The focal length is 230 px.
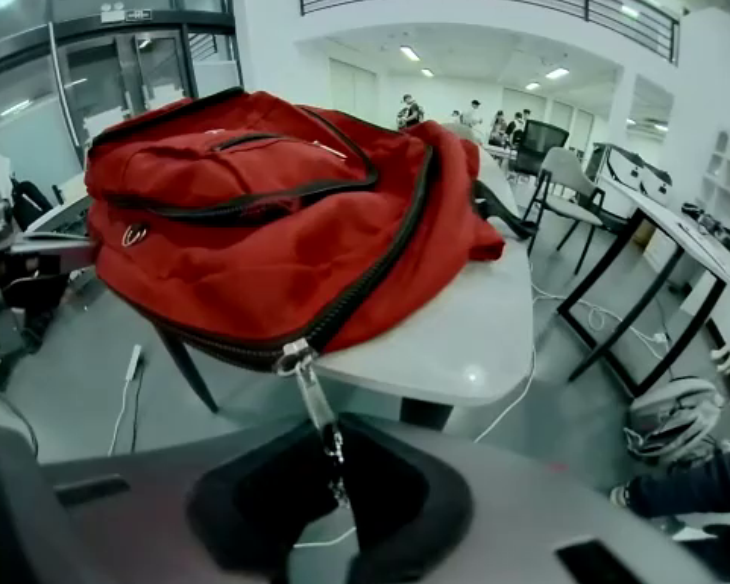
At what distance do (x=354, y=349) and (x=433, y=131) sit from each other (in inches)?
8.55

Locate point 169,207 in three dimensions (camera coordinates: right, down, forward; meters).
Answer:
(-0.140, -0.065, 0.128)

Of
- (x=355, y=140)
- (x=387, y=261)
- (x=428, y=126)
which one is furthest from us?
(x=355, y=140)

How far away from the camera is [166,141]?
0.13 meters

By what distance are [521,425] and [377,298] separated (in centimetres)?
101.9

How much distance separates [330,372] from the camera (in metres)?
0.09

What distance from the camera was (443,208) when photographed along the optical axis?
0.425 ft

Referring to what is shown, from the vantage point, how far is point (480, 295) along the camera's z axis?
0.13 meters

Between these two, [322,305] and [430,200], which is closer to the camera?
[322,305]

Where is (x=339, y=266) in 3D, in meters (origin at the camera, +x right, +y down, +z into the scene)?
(-0.013, -0.013, 0.115)

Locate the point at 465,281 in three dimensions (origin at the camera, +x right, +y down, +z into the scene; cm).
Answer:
(6.0, -0.7, 13.5)

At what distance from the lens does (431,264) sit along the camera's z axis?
0.11 m

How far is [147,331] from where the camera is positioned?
36.90 inches

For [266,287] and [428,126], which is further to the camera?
[428,126]

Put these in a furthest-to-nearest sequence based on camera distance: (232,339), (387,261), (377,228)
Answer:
(377,228) > (387,261) > (232,339)

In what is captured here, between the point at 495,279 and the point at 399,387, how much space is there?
9.6 centimetres

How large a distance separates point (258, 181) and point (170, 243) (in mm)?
84

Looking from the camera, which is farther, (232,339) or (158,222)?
(158,222)

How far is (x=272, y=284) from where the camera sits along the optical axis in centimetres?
9.3

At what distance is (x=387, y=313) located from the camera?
10.2cm

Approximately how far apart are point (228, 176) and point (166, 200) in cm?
6.0

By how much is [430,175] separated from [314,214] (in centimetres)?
9.8

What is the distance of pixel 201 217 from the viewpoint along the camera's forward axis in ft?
0.39
